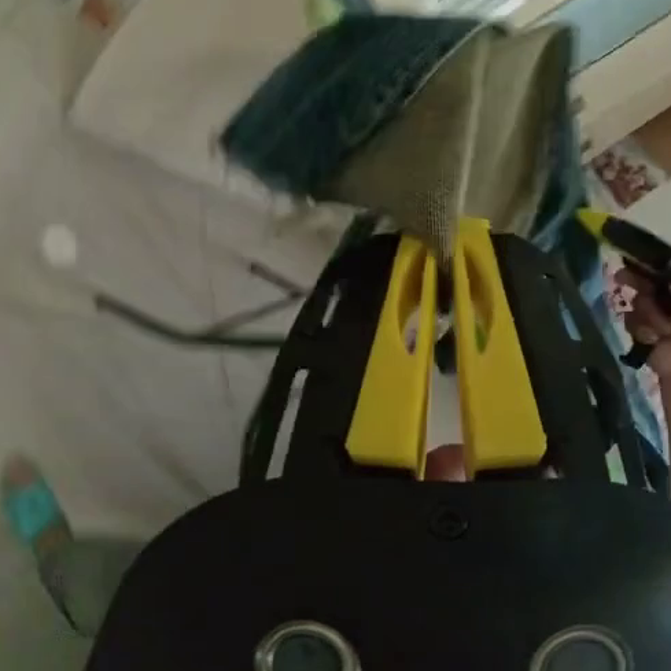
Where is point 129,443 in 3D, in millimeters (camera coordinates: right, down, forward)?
(-478, 268, 854)

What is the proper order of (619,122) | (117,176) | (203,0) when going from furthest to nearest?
(619,122) > (117,176) > (203,0)

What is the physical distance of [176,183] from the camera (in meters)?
1.228

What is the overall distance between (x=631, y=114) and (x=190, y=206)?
2564 mm

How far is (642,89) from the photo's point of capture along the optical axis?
1.426 meters

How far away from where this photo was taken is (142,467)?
85.5 centimetres

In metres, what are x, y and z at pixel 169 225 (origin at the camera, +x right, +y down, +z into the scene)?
(-0.538, -0.312, 1.159)

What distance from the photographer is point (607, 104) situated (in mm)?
1513

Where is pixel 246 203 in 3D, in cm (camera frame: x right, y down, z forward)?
(-37.2, -50.1, 148.4)

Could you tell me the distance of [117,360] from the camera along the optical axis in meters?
0.901

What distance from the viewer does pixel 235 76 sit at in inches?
39.16

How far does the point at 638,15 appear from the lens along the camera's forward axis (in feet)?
3.001

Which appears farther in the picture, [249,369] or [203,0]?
[249,369]

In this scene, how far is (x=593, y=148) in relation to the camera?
6.332ft

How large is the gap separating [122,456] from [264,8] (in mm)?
1166

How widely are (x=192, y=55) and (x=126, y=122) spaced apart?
31.0cm

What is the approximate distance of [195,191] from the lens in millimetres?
1292

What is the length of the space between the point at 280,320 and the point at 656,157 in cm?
276.0

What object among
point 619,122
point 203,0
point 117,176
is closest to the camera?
point 203,0

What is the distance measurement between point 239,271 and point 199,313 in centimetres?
26.0

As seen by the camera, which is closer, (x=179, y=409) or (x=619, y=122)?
(x=179, y=409)

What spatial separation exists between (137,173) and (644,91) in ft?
8.656
